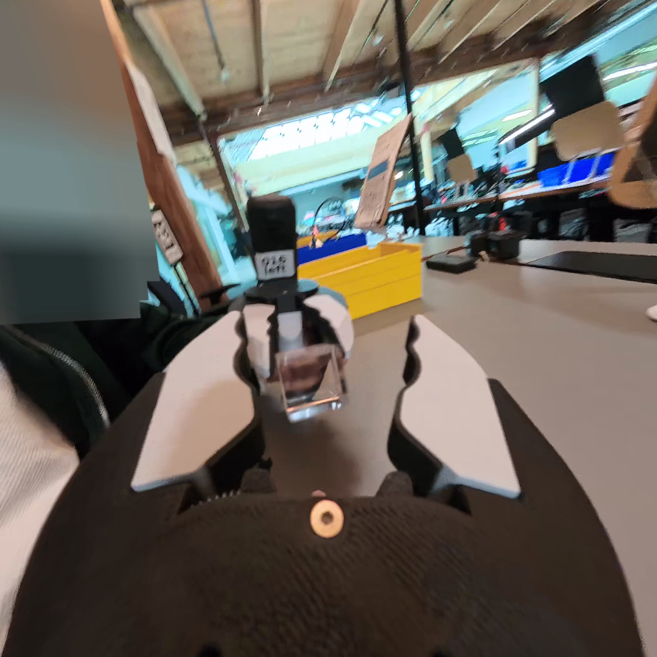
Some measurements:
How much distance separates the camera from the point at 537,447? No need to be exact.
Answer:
0.07 metres
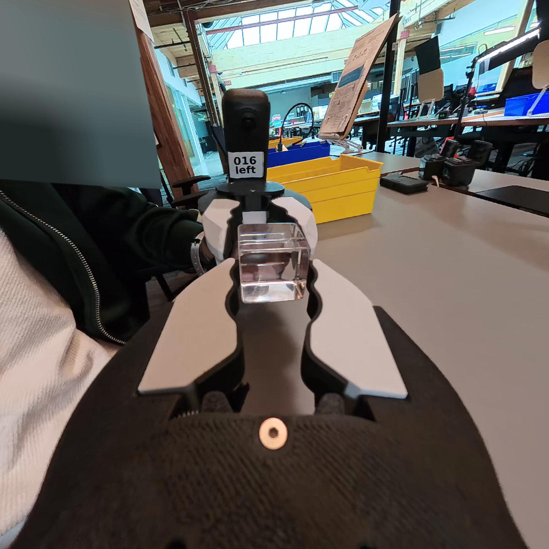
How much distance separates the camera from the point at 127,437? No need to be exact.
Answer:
0.05 metres
